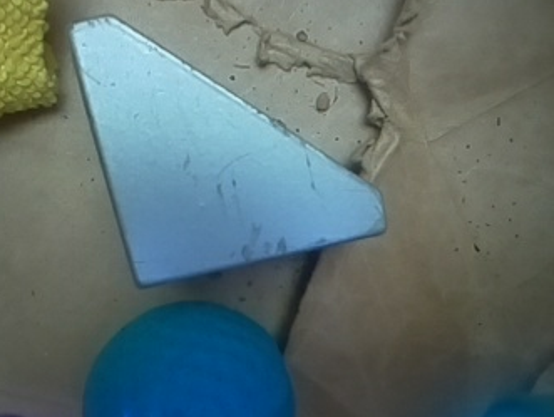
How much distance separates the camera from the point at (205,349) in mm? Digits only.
98
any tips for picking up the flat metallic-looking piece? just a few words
grip it by opposite edges
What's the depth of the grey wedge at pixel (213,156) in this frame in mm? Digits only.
90
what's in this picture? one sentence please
a silvery triangular block lies on worn, torn brown paper or cardboard, with a rounded blue object below it and something yellow and bumpy in the top left corner.
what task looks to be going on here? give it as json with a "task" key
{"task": "unclear, maybe getting ready to pick up one of the objects on the brown surface"}
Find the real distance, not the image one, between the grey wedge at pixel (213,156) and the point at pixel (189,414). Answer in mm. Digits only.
45
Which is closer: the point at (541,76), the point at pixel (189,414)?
point at pixel (189,414)
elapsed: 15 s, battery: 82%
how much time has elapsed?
15 seconds have elapsed.
